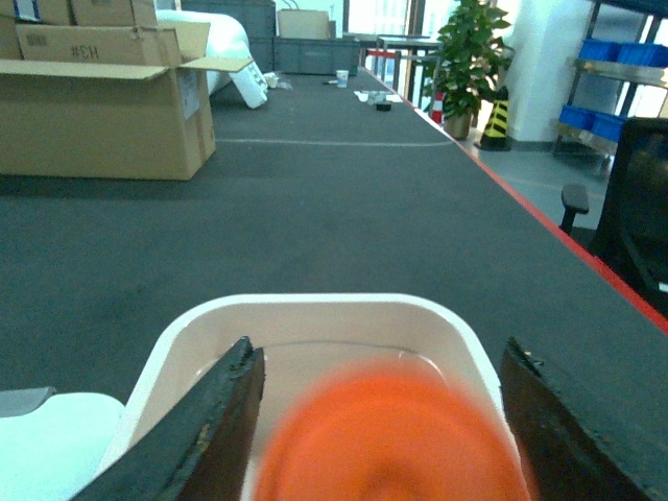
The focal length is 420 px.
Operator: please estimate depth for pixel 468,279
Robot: roughly 26.4 in
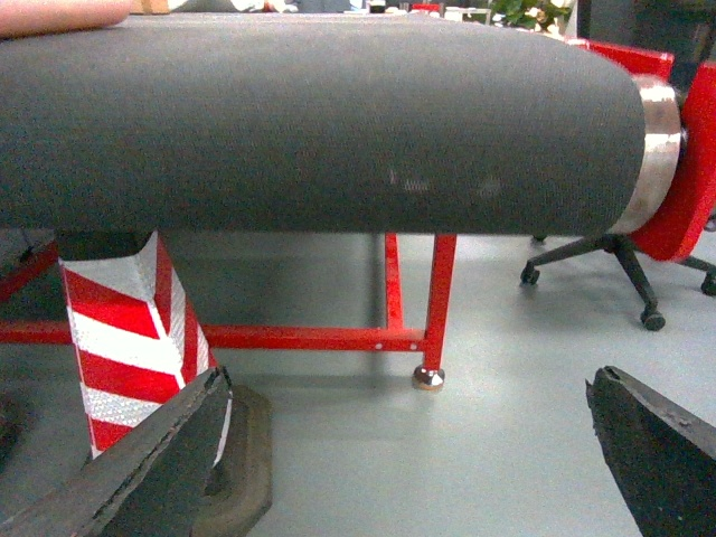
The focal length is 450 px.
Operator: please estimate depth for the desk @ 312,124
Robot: roughly 8.5 in
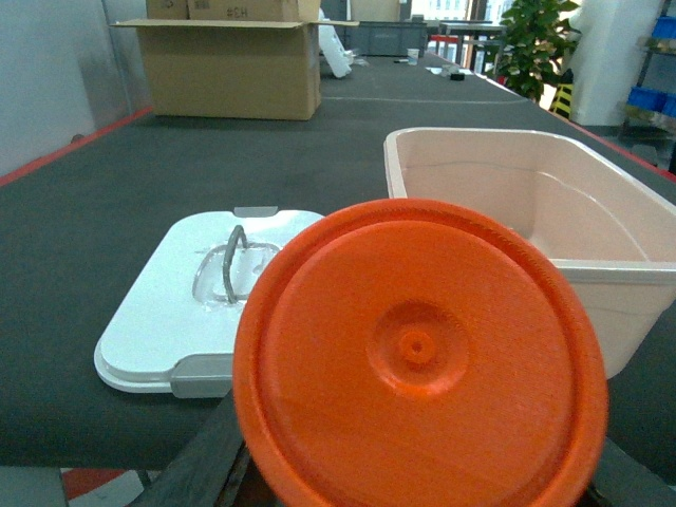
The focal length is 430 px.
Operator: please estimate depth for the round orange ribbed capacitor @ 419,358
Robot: roughly 2.5 in
